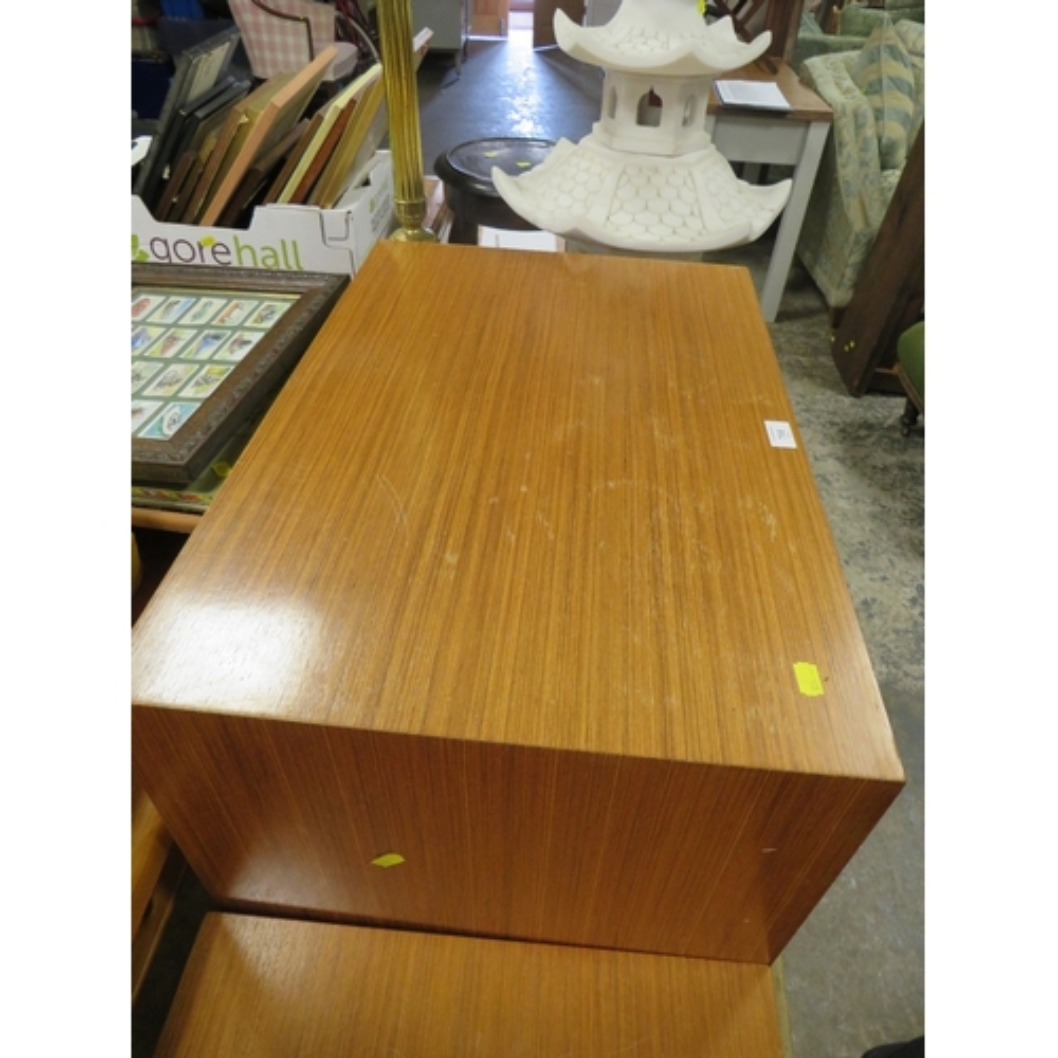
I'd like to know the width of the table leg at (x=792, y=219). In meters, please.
approximately 0.05 m
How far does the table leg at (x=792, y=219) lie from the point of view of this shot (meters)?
approximately 2.59 m
